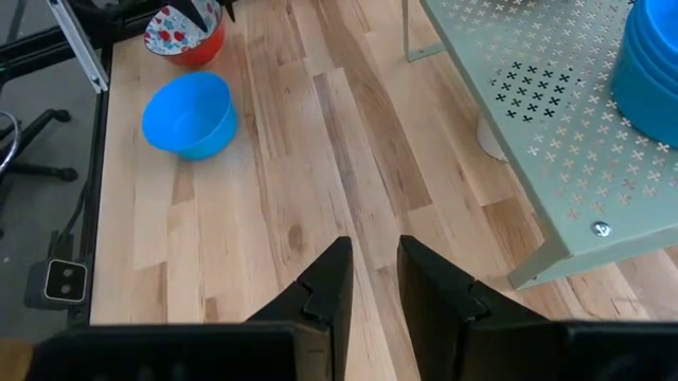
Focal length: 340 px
Input: I want to know how far pixel (441, 162) is from the camera. (Unit: metres)
Output: 0.389 metres
Input: What distance separates pixel (96, 186) from the camera, in metres?
Output: 0.467 metres
Input: Checking: how far is pixel (630, 257) from my camera right now, in metres?
Output: 0.313 metres
Input: Work out how far pixel (412, 193) is from the camera's viewpoint. (Unit: metres)
Output: 0.380 metres
Input: If you measured from the camera, would pixel (342, 222) or pixel (199, 60) be closer?
Output: pixel (342, 222)
Input: how far away is pixel (586, 212) from the camera in this shot
(Unit: metres)
Output: 0.207 metres
Input: Can you estimate how far pixel (342, 222) is from pixel (96, 186), in metres?
Output: 0.352 metres
